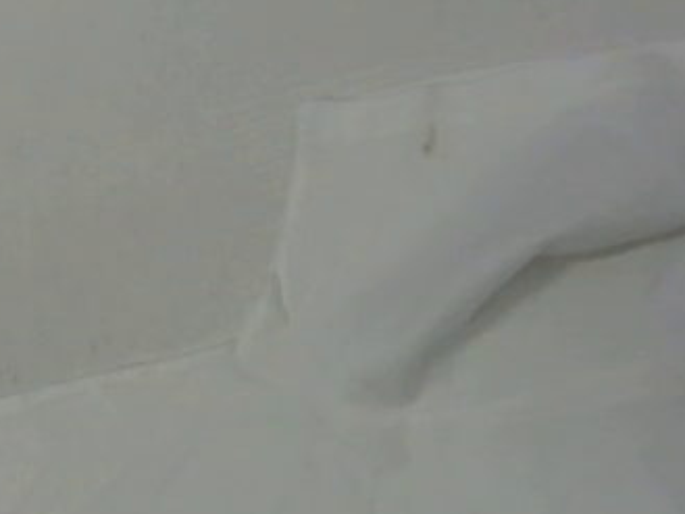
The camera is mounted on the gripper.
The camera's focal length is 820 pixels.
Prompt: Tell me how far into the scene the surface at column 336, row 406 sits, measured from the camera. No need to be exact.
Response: approximately 33 centimetres

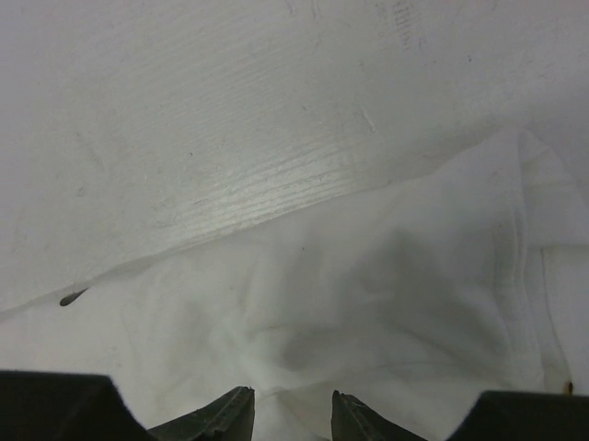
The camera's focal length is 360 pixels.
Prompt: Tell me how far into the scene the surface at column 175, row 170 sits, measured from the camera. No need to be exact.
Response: approximately 16 centimetres

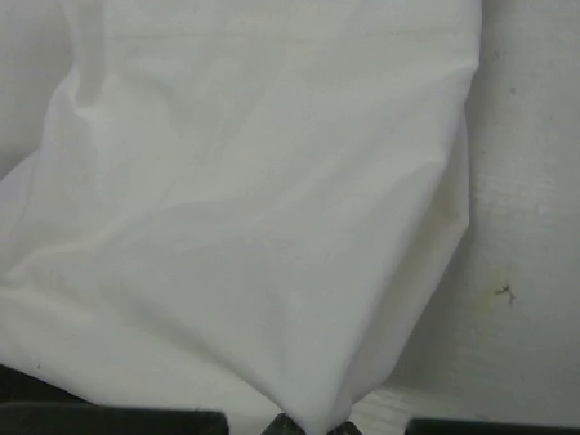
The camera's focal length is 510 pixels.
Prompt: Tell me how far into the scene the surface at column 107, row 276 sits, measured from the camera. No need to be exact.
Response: approximately 24 centimetres

